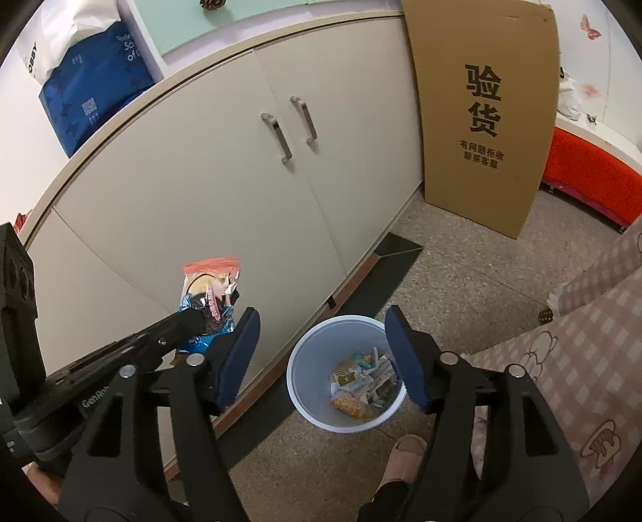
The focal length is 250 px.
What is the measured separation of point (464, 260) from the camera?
774mm

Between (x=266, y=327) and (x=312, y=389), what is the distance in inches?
7.80

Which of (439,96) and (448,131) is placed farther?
(448,131)

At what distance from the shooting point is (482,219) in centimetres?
81.1

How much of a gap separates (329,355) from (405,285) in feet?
1.17

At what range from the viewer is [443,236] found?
33.93 inches

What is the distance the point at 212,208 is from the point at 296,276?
11.57 inches

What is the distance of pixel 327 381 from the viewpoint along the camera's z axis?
614 mm

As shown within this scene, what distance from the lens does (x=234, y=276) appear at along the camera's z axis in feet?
0.54

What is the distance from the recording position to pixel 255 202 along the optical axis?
433mm

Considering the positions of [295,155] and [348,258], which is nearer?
[295,155]

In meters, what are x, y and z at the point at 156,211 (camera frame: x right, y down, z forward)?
(-0.245, -0.053, 0.302)

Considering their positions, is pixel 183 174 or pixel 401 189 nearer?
pixel 183 174

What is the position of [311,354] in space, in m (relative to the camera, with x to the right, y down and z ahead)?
(-0.025, 0.250, 0.538)

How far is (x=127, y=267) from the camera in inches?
11.45

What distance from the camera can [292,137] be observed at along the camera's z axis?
0.43m

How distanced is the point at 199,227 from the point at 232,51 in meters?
0.29

